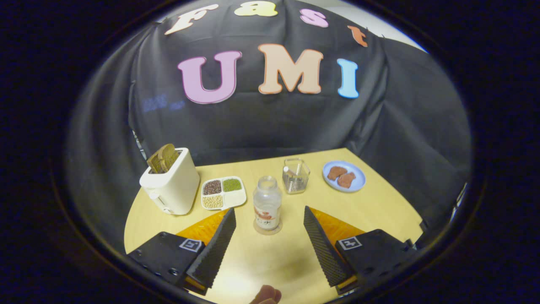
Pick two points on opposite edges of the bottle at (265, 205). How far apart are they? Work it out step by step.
True span ≈ 5.6 cm
Endpoints: (253, 205), (281, 205)
Span in the image = 281 - 253 = 28 px
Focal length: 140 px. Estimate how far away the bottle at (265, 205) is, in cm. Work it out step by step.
Distance from the camera = focal length × true span / span in the image = 140 × 5.6 / 28 = 28.0 cm
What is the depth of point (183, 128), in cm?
57.8
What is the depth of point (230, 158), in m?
0.759
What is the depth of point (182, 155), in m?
0.378
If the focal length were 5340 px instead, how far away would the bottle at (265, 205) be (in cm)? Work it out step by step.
Distance from the camera = focal length × true span / span in the image = 5340 × 5.6 / 28 = 1068.0 cm
